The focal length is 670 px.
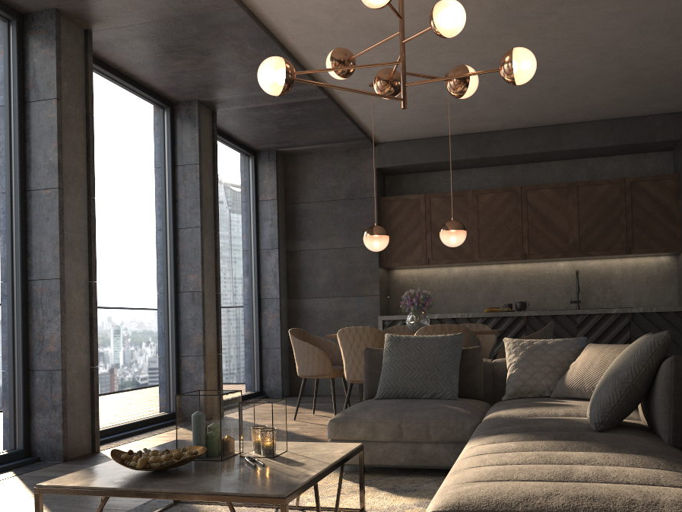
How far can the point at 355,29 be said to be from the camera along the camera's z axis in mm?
5176

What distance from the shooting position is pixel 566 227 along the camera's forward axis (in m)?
7.68

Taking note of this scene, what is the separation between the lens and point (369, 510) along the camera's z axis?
9.46ft

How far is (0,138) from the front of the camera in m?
4.49

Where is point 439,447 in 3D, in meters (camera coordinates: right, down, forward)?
(0.52, 1.02, 3.48)

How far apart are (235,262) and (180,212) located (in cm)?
139

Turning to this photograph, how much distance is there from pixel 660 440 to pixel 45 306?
376 cm

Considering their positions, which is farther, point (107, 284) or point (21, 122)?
point (107, 284)

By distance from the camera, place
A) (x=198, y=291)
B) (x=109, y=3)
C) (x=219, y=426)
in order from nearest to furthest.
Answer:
(x=219, y=426) → (x=109, y=3) → (x=198, y=291)

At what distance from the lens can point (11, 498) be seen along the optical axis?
3400 millimetres

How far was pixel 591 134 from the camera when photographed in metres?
7.57

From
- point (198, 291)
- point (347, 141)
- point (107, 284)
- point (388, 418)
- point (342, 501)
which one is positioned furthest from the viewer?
point (347, 141)

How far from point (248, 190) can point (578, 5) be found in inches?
175

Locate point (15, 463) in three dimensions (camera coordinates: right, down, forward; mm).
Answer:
(-2053, 1309, 4192)

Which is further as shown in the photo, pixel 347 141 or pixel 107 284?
pixel 347 141

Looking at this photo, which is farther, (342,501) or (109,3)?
(109,3)

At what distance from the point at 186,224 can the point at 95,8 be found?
7.19ft

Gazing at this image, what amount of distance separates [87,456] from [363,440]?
2092 mm

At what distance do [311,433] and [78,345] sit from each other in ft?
6.09

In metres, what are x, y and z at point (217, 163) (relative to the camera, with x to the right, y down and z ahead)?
(-1.22, -0.91, 6.77)

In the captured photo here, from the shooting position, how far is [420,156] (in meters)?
8.11

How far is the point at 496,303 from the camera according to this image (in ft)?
26.8

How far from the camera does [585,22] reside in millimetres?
5130
